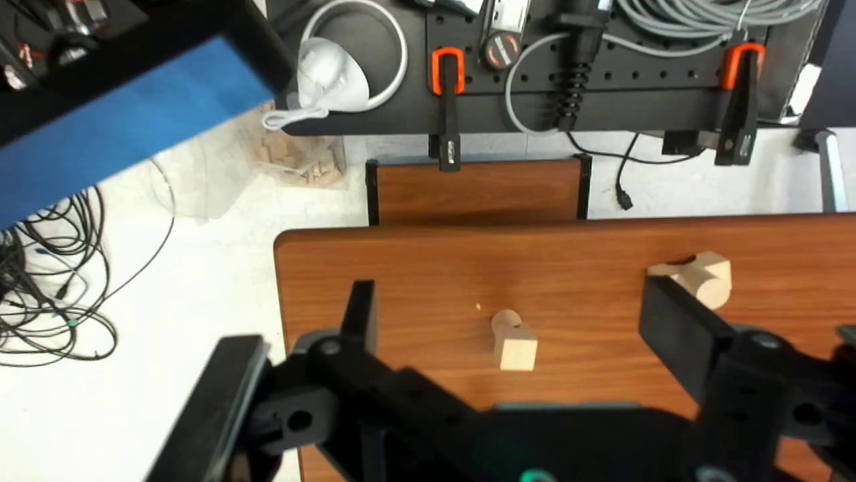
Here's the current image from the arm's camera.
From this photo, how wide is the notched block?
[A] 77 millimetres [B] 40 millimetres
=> [B] 40 millimetres
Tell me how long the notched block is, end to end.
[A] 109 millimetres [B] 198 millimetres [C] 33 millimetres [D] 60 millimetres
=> [D] 60 millimetres
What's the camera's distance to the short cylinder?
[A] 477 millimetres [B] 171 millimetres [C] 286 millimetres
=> [A] 477 millimetres
